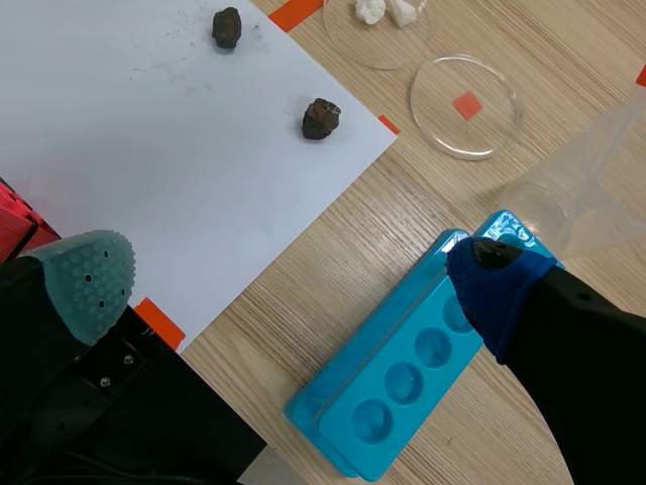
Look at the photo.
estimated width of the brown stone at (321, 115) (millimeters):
22
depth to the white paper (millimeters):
265
